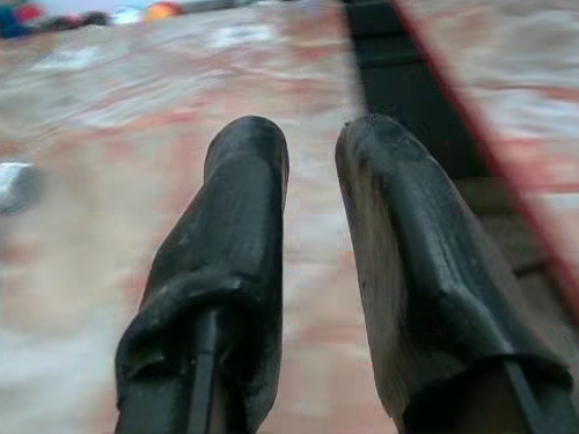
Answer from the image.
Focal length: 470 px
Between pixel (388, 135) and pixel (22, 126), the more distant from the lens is pixel (22, 126).
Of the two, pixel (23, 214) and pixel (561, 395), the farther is pixel (23, 214).
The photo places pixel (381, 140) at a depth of 0.082 m.
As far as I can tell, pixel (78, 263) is 0.316 m from the camera.
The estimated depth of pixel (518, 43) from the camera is 0.500 m.
